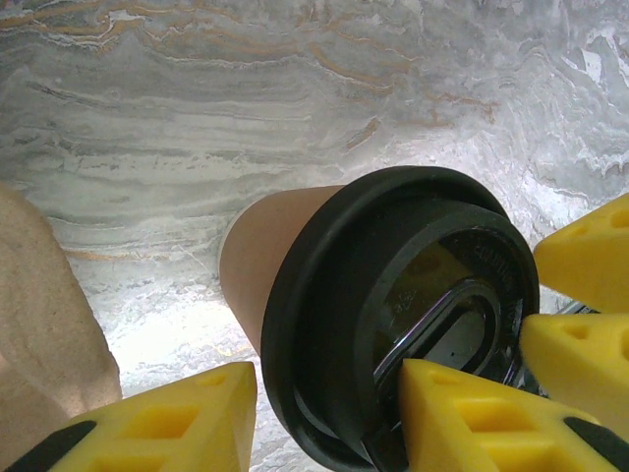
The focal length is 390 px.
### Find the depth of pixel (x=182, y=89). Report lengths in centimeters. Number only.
15.1

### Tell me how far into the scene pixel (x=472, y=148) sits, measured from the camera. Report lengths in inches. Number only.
9.7

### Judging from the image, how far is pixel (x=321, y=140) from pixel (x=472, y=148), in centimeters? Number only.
11.3

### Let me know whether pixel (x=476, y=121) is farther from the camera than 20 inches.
No

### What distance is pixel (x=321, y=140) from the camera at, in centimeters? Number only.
18.7

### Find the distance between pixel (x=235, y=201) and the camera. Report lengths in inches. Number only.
6.7

